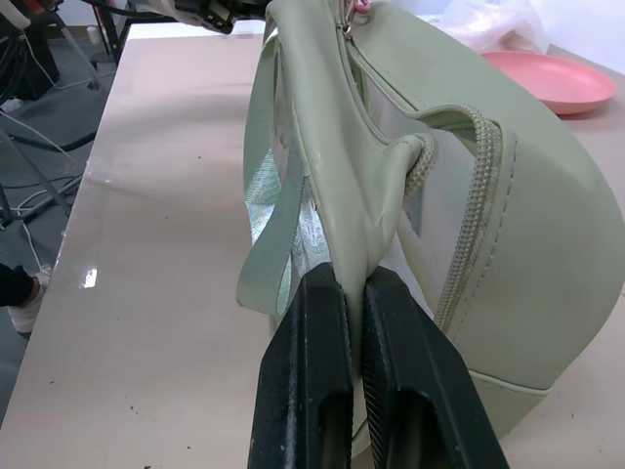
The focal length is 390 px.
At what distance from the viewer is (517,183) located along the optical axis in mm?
88

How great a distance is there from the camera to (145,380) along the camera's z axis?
0.691ft

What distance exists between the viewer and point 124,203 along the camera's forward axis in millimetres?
326

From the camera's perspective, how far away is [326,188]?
87 millimetres

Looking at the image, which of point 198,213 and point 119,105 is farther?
point 119,105

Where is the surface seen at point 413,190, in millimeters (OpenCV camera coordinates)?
(25, -10, 92)

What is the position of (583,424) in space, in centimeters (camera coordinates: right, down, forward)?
(14.2, 10.0, 19.9)

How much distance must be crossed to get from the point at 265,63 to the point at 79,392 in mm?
216

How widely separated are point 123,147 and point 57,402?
0.269 meters

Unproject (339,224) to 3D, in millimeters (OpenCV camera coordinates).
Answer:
(6, -2, 82)

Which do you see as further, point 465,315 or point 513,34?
point 513,34

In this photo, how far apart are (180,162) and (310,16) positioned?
0.277 m

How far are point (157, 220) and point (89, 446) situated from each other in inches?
6.71

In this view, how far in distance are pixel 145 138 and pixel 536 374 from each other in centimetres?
40.6

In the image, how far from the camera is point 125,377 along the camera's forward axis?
0.212 metres

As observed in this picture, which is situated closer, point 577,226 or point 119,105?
point 577,226

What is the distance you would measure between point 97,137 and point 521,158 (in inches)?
17.01

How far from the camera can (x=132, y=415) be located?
19.7cm

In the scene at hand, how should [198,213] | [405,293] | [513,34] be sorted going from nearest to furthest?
[405,293] < [198,213] < [513,34]

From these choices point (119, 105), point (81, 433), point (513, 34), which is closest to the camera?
point (81, 433)

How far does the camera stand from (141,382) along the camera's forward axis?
0.210 m

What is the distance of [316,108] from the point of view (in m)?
0.101

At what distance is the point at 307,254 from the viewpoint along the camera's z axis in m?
0.129
